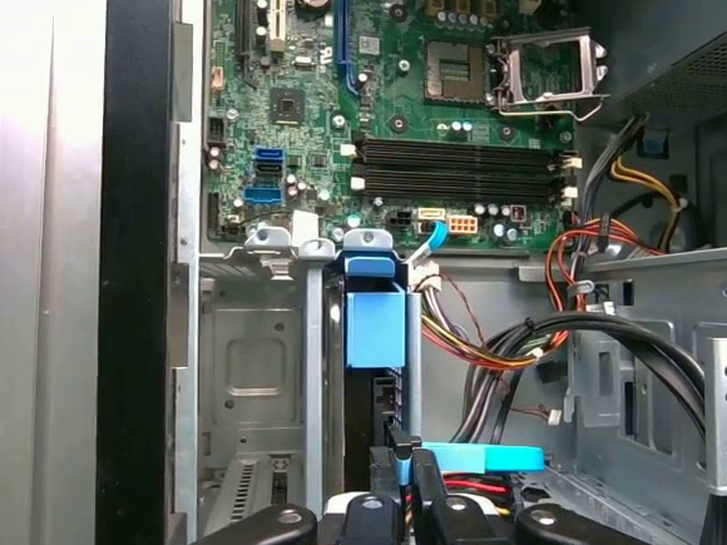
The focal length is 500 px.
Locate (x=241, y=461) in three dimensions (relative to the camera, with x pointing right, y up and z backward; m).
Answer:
(-0.075, -0.116, -0.302)

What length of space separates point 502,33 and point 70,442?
38.7 cm

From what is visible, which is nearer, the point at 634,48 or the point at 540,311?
the point at 634,48

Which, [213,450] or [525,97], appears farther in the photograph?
[525,97]

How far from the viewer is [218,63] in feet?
1.02

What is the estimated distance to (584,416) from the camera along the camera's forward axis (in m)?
0.29

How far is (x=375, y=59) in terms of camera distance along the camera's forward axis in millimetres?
329

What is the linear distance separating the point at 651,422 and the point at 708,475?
0.339 ft

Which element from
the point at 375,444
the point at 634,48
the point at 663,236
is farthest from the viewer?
the point at 663,236

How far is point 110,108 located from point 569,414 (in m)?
0.28

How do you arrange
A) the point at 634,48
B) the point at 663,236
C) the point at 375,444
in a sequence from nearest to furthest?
the point at 375,444 < the point at 634,48 < the point at 663,236

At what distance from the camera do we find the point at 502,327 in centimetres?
34.4

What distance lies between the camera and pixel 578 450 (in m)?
0.34

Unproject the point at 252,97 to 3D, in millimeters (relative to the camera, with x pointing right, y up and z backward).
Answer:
(-70, 110, -314)

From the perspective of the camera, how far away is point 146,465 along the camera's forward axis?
0.468ft

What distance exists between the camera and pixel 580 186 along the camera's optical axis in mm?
350

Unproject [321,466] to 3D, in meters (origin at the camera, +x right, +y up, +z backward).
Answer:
(-0.015, -0.068, -0.173)

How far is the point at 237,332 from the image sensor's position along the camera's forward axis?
0.32 meters

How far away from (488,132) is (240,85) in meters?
0.17

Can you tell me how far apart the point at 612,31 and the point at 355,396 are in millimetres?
294

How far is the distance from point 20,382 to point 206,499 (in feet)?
0.45

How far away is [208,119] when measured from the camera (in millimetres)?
297

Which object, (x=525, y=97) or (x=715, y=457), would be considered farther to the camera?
(x=525, y=97)
